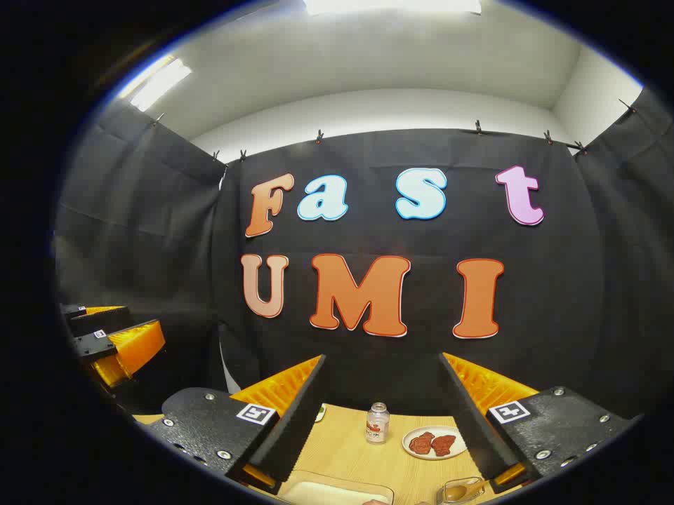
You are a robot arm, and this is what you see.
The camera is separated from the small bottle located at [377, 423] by 39.0 cm.
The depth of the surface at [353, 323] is 73.8 cm.
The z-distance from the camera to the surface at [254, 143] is 123.9 cm.
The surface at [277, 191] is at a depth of 98.1 cm.
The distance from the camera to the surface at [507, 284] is 56.6 cm.
